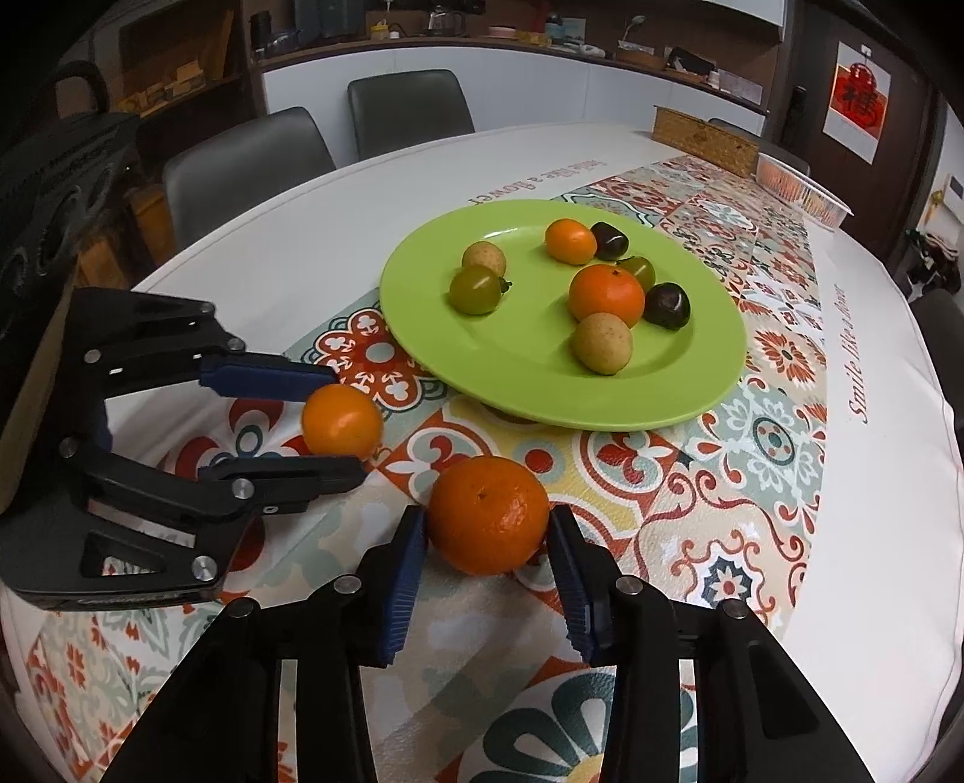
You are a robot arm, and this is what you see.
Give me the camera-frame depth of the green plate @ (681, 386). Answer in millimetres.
Roughly 156 mm from the viewpoint.
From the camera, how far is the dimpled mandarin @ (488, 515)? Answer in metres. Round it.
Maybe 0.11 m.
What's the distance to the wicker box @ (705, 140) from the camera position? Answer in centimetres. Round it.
Maybe 56 cm.
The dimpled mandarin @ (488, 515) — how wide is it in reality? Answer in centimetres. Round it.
roughly 4 cm
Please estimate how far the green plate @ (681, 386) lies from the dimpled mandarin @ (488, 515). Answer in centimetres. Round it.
I'd say 11 cm.
